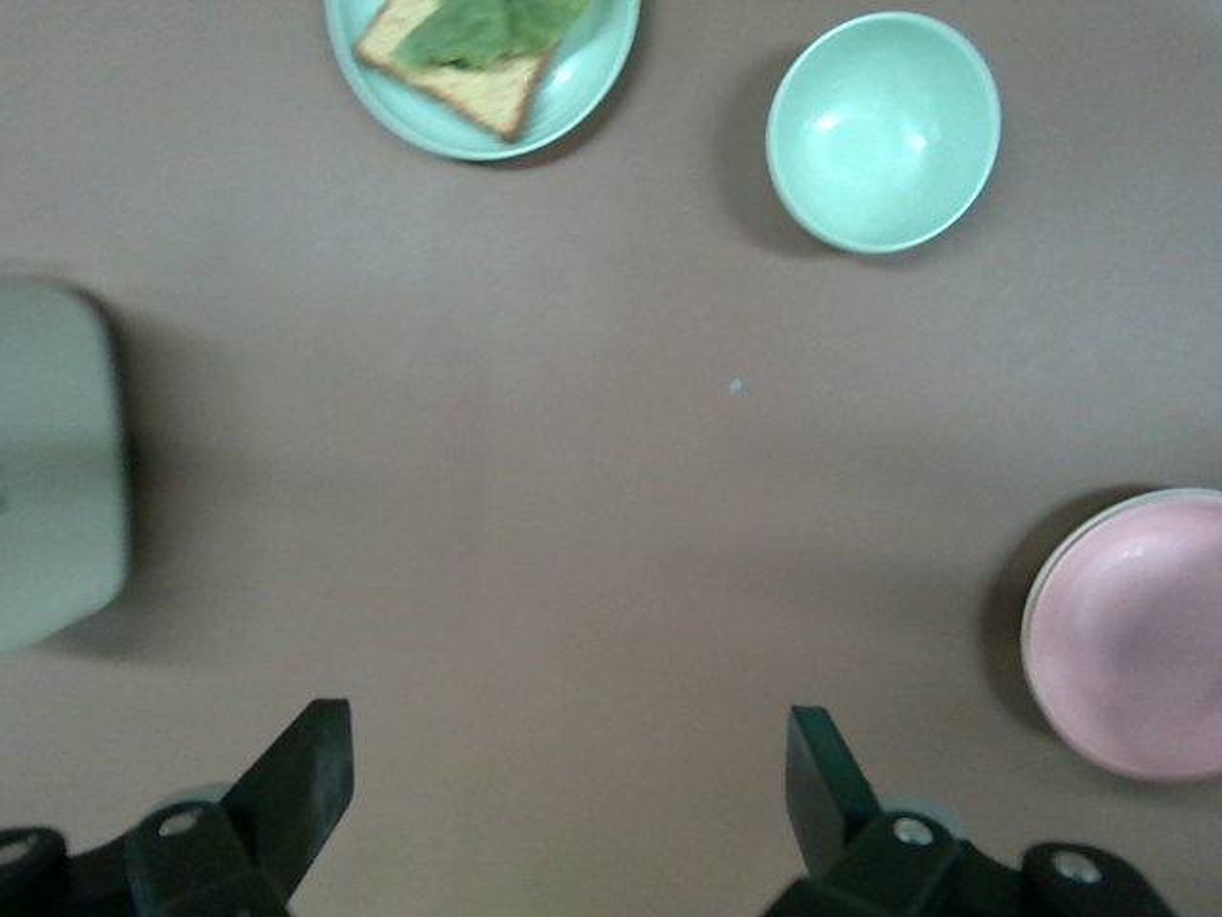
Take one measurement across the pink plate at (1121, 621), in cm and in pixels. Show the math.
Physical size ≈ 19.1 cm
Edges: (1121, 503), (1121, 772)
Apparent size = 772 - 503 = 269 px
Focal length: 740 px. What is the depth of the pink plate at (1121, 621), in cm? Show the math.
Depth = focal length · physical size / apparent size = 740 · 19.1 / 269 = 52.5 cm
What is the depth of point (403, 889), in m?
0.61
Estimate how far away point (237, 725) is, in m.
0.59
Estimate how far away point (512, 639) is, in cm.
56.4
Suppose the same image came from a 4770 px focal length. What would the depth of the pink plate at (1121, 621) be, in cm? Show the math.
Depth = focal length · physical size / apparent size = 4770 · 19.1 / 269 = 338.7 cm
